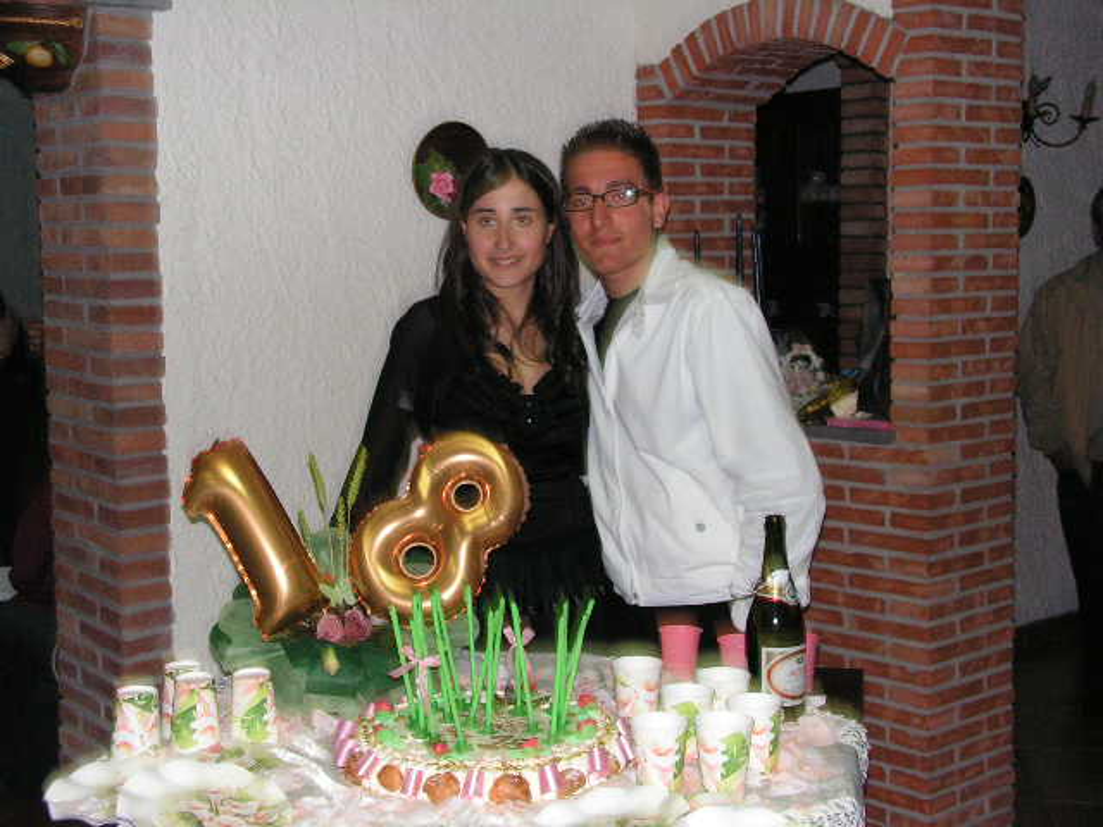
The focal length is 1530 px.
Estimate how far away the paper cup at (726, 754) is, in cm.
197.6
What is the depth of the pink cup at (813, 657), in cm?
240.8
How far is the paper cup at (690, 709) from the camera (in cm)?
208.3
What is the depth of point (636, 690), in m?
2.198
